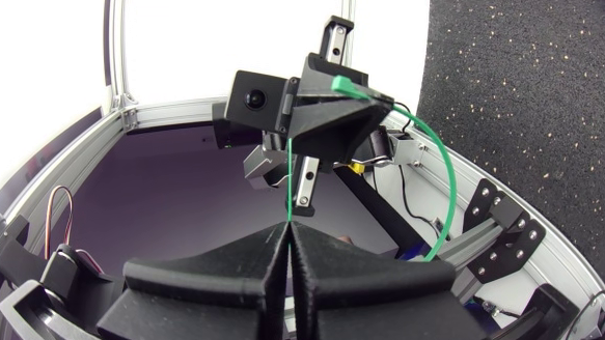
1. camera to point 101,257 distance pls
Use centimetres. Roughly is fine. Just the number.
118
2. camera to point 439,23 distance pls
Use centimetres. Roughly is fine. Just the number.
36
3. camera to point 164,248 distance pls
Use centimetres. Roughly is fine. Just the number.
141
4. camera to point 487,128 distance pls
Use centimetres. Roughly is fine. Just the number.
31
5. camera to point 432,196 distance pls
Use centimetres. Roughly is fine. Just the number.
48
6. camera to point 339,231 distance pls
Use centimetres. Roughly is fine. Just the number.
170
